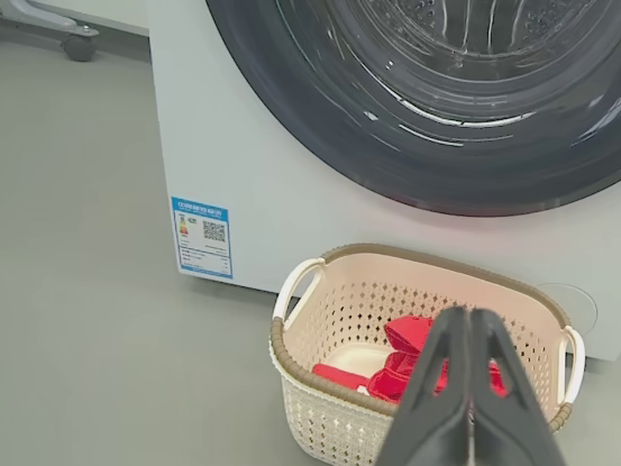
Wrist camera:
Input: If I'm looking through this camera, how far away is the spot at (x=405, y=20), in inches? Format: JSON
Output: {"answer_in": 21.7}
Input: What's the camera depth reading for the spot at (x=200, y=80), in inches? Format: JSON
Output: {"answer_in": 24.9}
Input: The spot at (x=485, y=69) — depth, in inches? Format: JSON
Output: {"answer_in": 21.3}
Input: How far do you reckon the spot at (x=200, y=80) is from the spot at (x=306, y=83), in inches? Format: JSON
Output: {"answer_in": 5.2}
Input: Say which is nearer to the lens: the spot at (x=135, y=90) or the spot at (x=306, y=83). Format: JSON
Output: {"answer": "spot at (x=306, y=83)"}
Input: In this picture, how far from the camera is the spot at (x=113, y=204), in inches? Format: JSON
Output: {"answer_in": 33.0}
